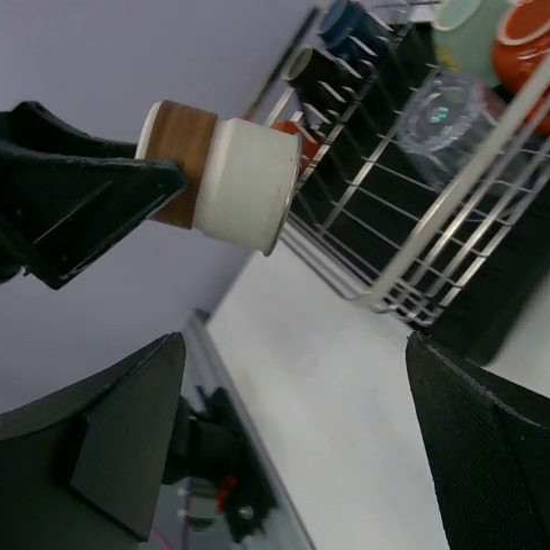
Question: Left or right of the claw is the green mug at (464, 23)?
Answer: right

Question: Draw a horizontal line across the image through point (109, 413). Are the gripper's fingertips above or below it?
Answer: above

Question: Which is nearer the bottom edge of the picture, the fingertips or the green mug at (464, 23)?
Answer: the fingertips

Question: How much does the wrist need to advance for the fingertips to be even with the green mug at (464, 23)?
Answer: about 32.3 cm

